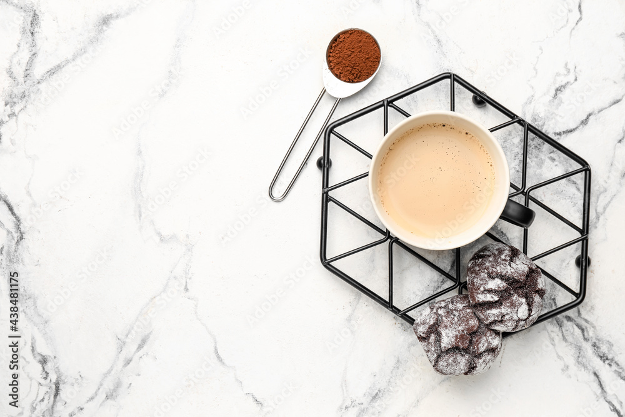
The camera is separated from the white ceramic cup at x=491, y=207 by 44.0 cm.
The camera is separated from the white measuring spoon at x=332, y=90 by 48.8 cm.
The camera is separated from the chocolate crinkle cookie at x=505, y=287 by 43.9 cm.
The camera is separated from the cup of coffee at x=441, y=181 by 44.5 cm.
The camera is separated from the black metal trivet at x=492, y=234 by 48.8 cm.
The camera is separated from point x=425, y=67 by 49.4 cm.
